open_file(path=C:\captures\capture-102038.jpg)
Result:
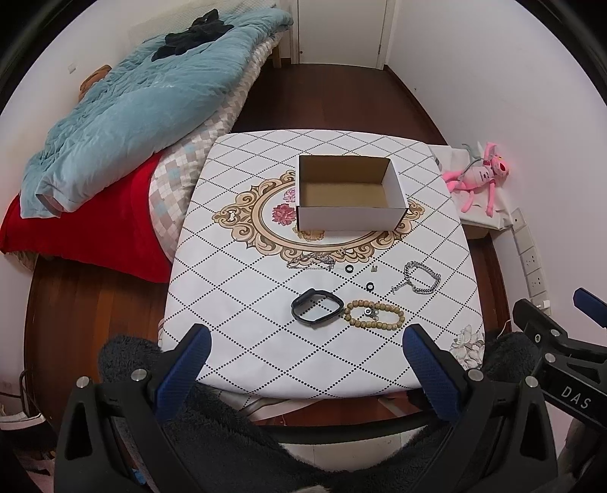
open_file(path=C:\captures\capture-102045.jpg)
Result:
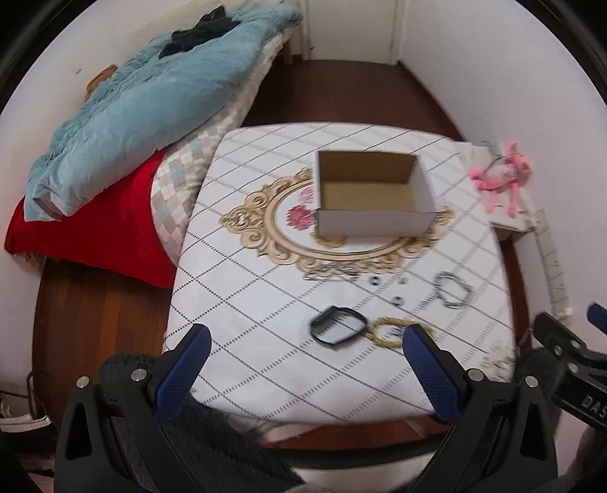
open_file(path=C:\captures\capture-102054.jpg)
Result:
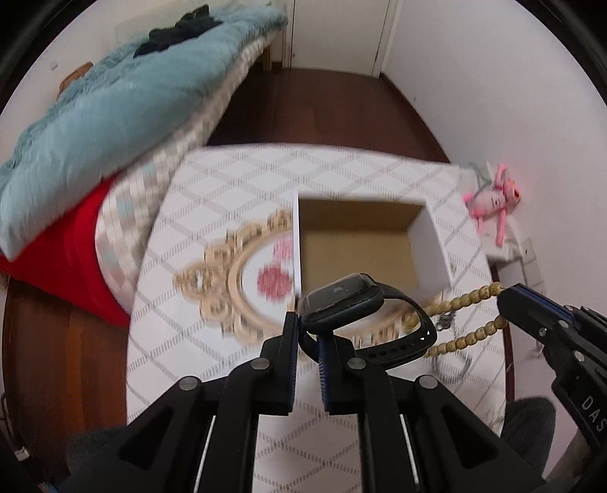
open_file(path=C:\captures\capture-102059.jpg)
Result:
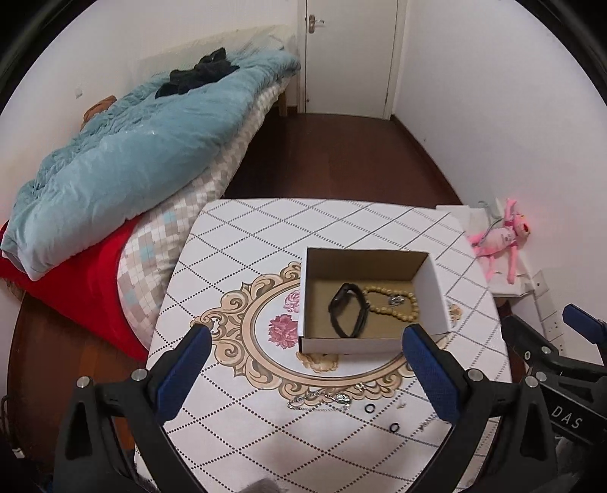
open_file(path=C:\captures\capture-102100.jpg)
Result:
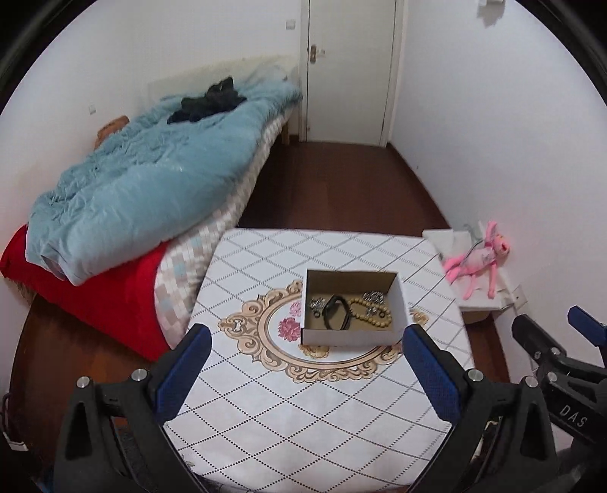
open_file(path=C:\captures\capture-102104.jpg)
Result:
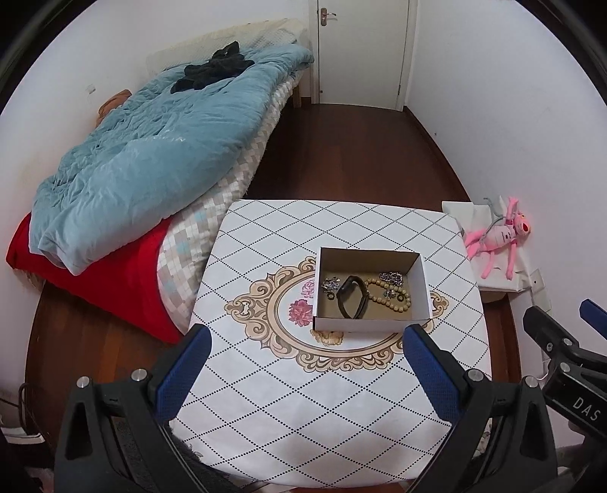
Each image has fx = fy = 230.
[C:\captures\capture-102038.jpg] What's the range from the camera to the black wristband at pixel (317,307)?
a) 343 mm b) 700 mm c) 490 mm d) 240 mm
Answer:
a
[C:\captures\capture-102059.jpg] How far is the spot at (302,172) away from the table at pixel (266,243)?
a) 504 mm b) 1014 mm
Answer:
b
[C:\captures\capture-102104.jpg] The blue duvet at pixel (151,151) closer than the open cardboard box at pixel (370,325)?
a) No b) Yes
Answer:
a
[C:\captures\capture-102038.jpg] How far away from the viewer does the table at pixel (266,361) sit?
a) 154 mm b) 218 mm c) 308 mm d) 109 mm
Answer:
c
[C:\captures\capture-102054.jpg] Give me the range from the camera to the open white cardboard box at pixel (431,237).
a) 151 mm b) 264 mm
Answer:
b
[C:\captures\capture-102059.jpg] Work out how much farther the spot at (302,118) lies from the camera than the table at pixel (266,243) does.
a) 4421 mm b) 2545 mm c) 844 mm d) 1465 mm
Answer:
d
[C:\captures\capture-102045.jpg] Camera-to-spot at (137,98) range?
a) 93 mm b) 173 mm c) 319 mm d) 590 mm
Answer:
c
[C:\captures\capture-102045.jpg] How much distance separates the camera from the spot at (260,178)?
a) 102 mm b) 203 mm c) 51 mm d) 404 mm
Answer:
d
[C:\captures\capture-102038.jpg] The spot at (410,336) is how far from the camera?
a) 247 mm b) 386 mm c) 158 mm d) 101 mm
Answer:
d
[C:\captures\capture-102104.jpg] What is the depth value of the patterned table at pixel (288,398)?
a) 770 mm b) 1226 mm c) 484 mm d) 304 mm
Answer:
d
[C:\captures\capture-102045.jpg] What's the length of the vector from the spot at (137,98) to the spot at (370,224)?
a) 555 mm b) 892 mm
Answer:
a
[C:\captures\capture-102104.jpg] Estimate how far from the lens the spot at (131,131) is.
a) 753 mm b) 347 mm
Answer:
a
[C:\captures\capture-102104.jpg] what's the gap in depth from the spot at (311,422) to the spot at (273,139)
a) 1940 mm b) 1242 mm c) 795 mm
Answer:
b
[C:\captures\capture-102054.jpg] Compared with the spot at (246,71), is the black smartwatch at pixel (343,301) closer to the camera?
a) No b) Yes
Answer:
b
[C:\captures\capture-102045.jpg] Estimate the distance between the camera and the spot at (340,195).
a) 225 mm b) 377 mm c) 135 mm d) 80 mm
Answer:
b
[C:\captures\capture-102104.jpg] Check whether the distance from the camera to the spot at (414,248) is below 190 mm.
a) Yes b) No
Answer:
b
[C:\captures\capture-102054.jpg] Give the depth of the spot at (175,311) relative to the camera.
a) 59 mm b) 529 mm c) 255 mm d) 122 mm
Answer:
c
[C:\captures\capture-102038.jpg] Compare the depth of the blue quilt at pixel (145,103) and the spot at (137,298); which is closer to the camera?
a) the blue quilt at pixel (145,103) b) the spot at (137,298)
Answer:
a
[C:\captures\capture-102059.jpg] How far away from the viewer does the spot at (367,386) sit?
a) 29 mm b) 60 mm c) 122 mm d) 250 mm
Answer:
d
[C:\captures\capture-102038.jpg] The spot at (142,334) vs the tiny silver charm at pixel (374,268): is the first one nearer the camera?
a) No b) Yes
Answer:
a
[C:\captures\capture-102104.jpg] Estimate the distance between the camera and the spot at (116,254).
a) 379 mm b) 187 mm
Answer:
a
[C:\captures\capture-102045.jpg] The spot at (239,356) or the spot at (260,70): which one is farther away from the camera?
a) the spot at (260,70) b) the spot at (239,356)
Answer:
a
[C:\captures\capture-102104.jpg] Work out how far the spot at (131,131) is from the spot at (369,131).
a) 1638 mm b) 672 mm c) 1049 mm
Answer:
a
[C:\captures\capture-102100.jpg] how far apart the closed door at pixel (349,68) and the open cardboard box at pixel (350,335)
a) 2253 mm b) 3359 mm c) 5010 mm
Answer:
a
